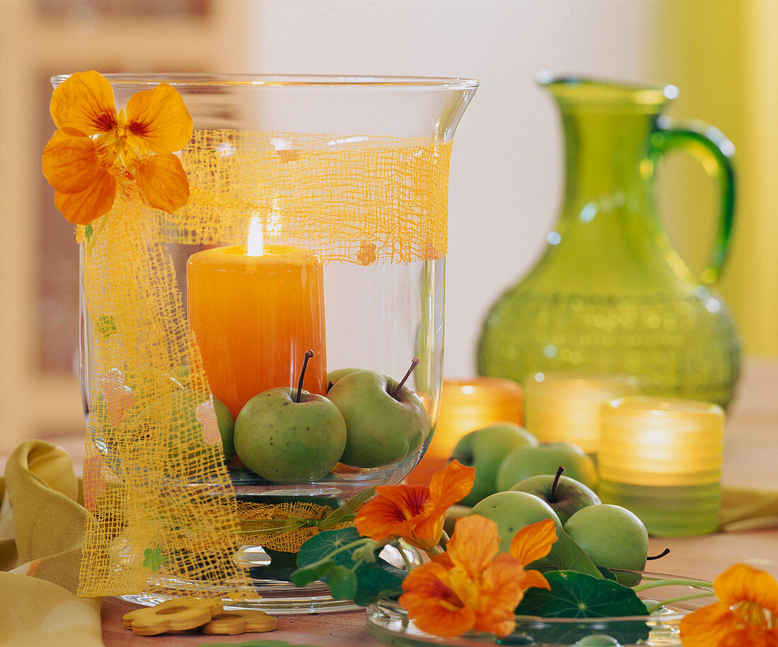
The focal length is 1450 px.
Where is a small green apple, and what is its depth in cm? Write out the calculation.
Pixel: (290, 433)
Edges: (233, 439), (344, 430)
Apparent span = sqrt((344 - 233)^2 + (439 - 430)^2) = 111 px
Physical span: about 5.0 cm
Depth = focal length * physical span / apparent span = 1450 * 5.0 / 111 = 65.3 cm
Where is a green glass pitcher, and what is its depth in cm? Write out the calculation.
Pixel: (619, 258)
Edges: (614, 374), (629, 85)
Apparent span = sqrt((629 - 614)^2 + (374 - 85)^2) = 289 px
Physical span: about 22.1 cm
Depth = focal length * physical span / apparent span = 1450 * 22.1 / 289 = 110.9 cm
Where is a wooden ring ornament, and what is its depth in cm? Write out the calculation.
Pixel: (172, 616)
Edges: (124, 624), (223, 607)
Apparent span = sqrt((223 - 124)^2 + (624 - 607)^2) = 100 px
Physical span: about 4.4 cm
Depth = focal length * physical span / apparent span = 1450 * 4.4 / 100 = 63.8 cm
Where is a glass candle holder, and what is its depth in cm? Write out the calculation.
Pixel: (251, 321)
Edges: (158, 598), (349, 76)
Apparent span = sqrt((349 - 158)^2 + (598 - 76)^2) = 556 px
Physical span: about 25.6 cm
Depth = focal length * physical span / apparent span = 1450 * 25.6 / 556 = 66.8 cm
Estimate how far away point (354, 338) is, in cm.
67.8
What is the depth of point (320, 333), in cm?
67.2
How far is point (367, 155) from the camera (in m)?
0.678
